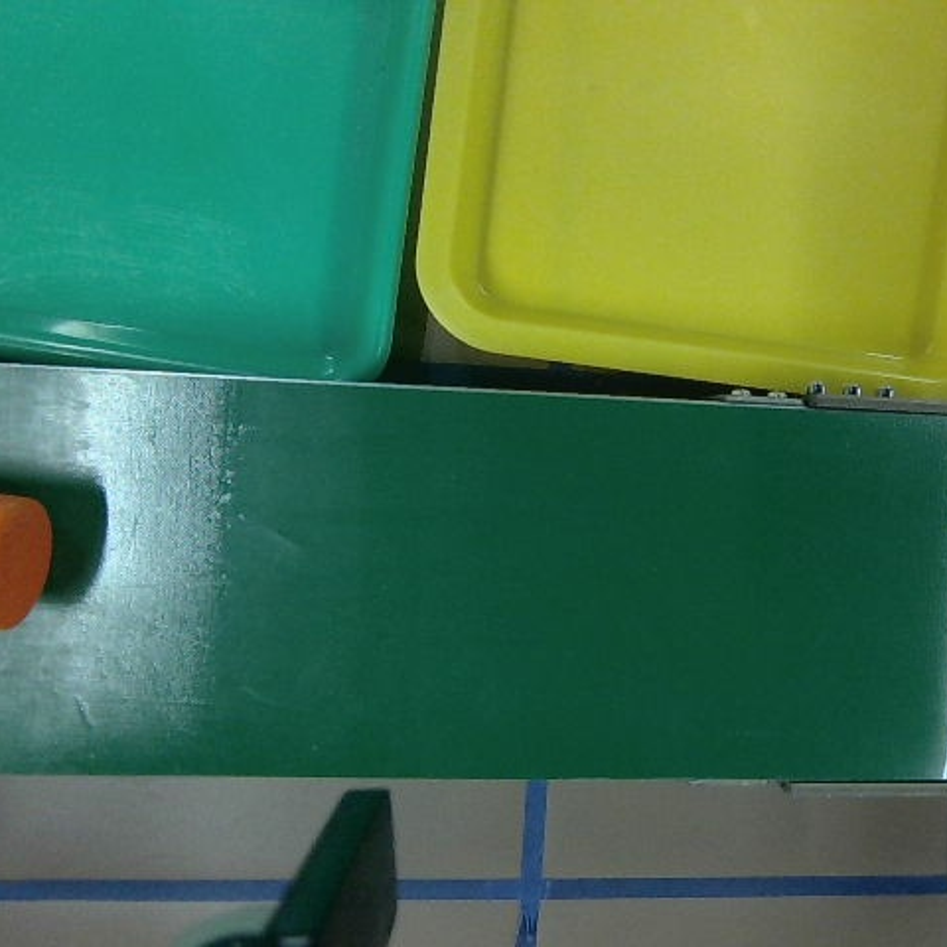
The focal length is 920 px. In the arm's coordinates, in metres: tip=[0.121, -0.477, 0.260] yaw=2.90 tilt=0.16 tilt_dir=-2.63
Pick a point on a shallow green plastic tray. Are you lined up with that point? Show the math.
Shallow green plastic tray: at (188, 166)
Spot straight below the gripper: (574, 622)
Offset right in the picture ≈ -0.156 m
Offset up in the picture ≈ 0.191 m
Picture right, in the arm's axes = (cos(yaw), sin(yaw)) = (cos(2.90), sin(2.90)) = (-0.971, 0.239)
Picture up, in the arm's axes = (-sin(yaw), cos(yaw)) = (-0.239, -0.971)
Move = offset right · picture right + offset up · picture up = -0.156 · (-0.971, 0.239) + 0.191 · (-0.239, -0.971) = (0.106, -0.223) m
Target = tip + move = (0.121, -0.477) + (0.106, -0.223) = (0.227, -0.700) m
Length of the move = √(0.106² + (-0.223)²) = 0.247 m
Lined up (within 0.02 m)? 0.247 ≥ 0.02, so no
